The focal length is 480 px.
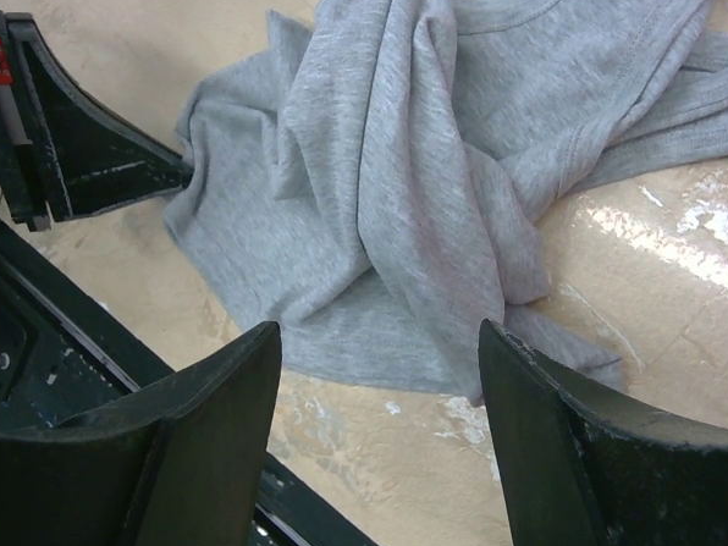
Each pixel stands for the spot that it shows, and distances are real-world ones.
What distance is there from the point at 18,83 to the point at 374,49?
170mm

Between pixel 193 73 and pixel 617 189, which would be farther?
pixel 193 73

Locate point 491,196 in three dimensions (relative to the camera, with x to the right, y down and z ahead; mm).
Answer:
(55, -33, 204)

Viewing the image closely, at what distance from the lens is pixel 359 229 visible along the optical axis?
21.7cm

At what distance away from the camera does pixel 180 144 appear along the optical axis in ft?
1.121

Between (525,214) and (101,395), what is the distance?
326 mm

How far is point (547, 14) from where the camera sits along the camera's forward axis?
0.766ft

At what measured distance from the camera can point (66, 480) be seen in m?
0.051

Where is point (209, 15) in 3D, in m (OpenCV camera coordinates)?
(-0.107, -0.179, 0.335)

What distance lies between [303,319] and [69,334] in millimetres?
225

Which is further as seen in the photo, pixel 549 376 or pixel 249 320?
pixel 249 320

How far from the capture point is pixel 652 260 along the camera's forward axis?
0.210 meters

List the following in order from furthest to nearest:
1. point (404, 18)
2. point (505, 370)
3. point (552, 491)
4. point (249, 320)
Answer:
point (249, 320) > point (404, 18) > point (505, 370) > point (552, 491)

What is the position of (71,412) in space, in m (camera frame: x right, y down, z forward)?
(-0.224, 0.107, 0.374)

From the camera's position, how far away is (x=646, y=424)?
0.067 meters

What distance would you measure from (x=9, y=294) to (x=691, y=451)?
500 millimetres

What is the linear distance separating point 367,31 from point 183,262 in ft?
0.677

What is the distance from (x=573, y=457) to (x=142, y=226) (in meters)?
0.348

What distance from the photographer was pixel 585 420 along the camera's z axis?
71 millimetres

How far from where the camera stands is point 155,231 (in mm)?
349

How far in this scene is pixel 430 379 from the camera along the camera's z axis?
9.88 inches

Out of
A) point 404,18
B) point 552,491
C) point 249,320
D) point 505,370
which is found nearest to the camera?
point 552,491

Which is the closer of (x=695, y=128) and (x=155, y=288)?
(x=695, y=128)
